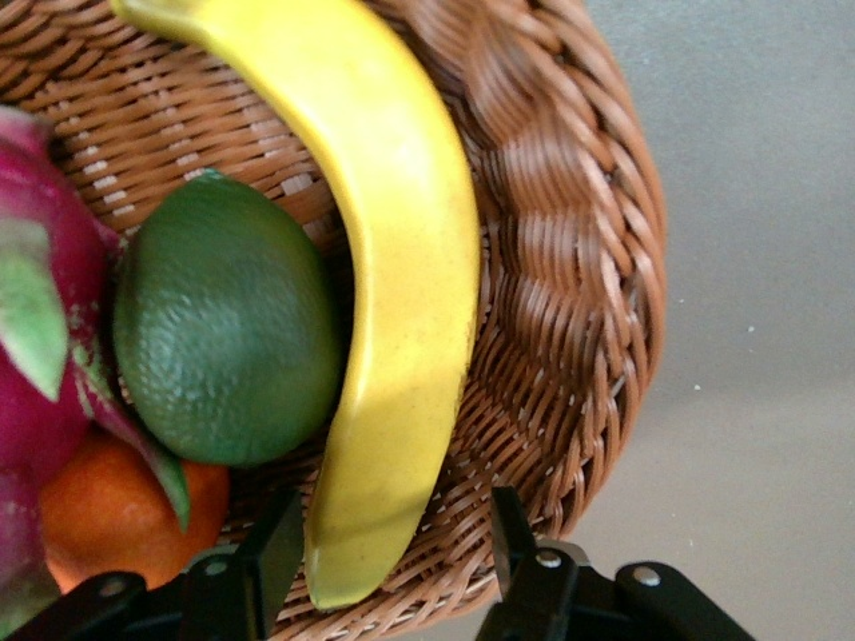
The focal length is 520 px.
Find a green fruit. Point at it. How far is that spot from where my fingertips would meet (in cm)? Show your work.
Where the fingertips would meet: at (396, 510), depth: about 16.4 cm
Green fruit: at (230, 343), depth: about 13.0 cm
Forward = object depth - fingertip depth = 13.0 - 16.4 = -3.4 cm
Right of the fingertips: about -4.0 cm
Down from the fingertips: about -5.4 cm
Total distance = sqrt(forward^2 + right^2 + down^2) = sqrt((-3.4)^2 + (-4.0)^2 + (-5.4)^2) = 7.5 cm
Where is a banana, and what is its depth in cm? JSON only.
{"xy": [337, 74], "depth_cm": 12.6}
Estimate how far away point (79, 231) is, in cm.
14.1
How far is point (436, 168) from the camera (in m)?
0.131
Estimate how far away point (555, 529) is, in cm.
15.0
